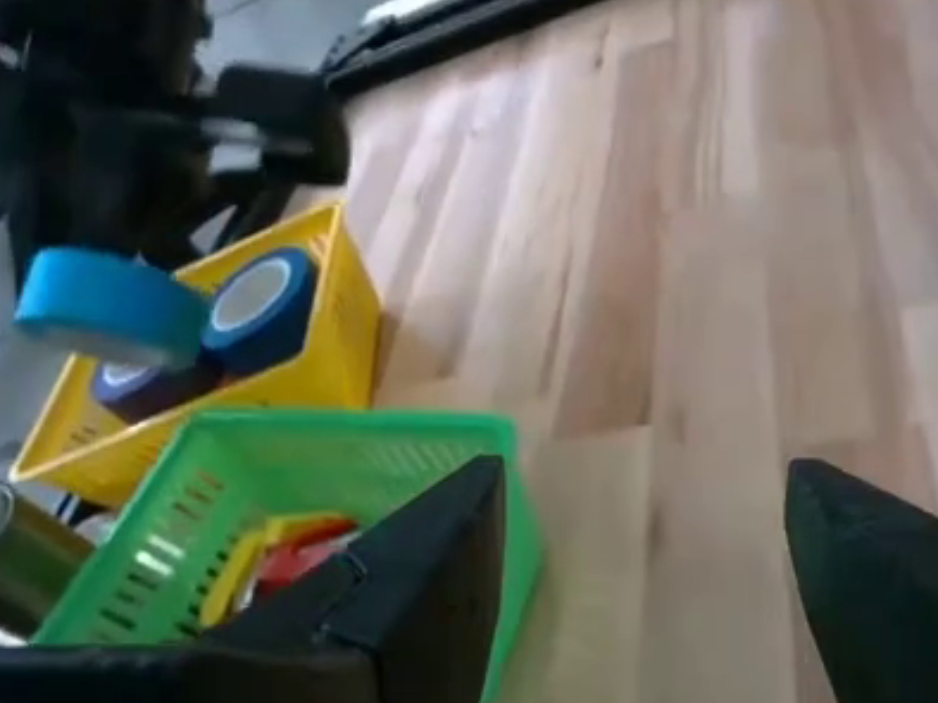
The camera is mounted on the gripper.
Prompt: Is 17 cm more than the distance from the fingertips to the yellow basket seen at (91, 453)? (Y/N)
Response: N

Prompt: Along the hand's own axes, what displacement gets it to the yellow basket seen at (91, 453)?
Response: left 21 cm, down 8 cm and forward 19 cm

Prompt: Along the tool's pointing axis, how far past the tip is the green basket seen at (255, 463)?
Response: 17 cm

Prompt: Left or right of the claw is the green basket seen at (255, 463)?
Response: left

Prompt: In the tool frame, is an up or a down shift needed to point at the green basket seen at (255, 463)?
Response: down

